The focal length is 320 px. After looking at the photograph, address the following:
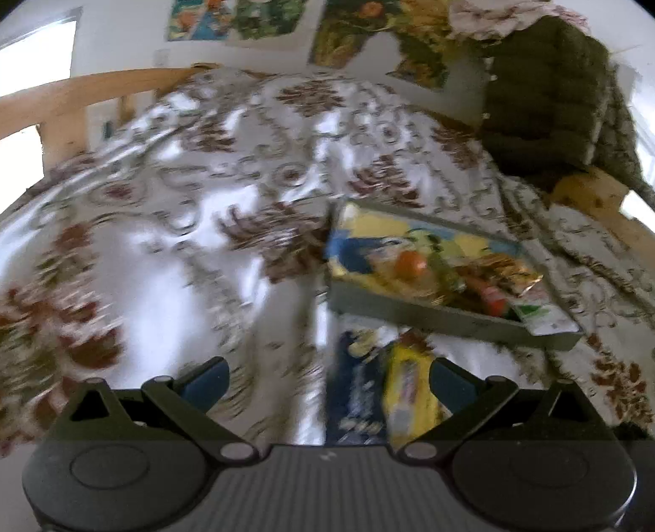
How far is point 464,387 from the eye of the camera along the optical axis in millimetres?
99

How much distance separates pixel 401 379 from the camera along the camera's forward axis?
249 mm

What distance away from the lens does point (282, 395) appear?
8.24 inches

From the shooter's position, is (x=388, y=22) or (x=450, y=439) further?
(x=388, y=22)

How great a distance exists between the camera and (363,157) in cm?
63.3

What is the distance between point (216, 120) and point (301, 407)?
1.896 ft

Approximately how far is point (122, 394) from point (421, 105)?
1.301 m

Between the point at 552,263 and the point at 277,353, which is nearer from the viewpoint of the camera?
the point at 277,353

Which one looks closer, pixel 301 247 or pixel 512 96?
pixel 301 247

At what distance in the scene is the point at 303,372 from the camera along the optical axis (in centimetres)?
20.2

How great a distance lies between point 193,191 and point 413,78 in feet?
3.497

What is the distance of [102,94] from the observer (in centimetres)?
39.1

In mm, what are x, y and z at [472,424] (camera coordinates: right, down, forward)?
(36, 39, 64)

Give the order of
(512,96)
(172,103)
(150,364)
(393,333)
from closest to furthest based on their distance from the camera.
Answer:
1. (150,364)
2. (393,333)
3. (172,103)
4. (512,96)

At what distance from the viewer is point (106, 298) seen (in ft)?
0.583

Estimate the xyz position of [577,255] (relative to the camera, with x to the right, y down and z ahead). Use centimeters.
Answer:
(52.4, -3.1, 50.1)

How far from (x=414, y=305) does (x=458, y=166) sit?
0.552 m

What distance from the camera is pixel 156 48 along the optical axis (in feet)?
2.805

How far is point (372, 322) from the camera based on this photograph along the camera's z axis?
311 millimetres

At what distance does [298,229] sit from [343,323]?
14.3 cm

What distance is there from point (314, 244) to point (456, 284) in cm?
17.9

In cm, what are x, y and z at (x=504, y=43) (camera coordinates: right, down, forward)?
(57.1, -73.9, 70.3)

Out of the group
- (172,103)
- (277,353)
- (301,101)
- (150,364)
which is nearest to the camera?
(150,364)
